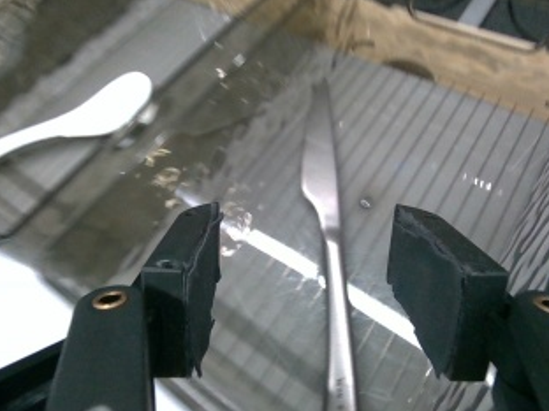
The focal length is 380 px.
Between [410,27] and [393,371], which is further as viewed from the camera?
[410,27]

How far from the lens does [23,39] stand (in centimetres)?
27.8

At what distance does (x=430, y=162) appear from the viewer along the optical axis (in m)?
0.234

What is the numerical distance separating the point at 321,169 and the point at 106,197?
12.3 cm

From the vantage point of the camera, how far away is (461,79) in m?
0.258

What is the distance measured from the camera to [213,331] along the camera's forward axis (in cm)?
19.7

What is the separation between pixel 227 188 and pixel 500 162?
0.164m

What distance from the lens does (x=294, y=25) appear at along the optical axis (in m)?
0.232

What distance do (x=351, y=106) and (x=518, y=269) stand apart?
0.145 metres

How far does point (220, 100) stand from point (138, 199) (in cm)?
6.7

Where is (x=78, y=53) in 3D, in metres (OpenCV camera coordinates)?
(-0.159, -0.123, 0.303)

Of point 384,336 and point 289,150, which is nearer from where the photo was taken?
point 384,336

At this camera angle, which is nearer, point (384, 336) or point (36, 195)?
point (384, 336)

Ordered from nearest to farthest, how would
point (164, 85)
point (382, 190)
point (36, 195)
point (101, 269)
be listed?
1. point (164, 85)
2. point (101, 269)
3. point (382, 190)
4. point (36, 195)

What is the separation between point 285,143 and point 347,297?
0.348ft

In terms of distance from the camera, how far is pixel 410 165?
0.234 meters

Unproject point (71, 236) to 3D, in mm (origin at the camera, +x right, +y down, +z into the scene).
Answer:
(-93, 14, 172)

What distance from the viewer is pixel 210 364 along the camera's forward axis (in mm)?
189

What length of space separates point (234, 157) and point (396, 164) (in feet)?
0.325

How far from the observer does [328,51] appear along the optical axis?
286 millimetres

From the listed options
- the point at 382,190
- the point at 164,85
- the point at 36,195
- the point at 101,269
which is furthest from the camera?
the point at 36,195

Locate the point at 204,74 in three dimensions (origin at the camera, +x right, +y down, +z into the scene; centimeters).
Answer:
(-3.4, -6.3, 18.4)

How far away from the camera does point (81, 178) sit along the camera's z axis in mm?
160
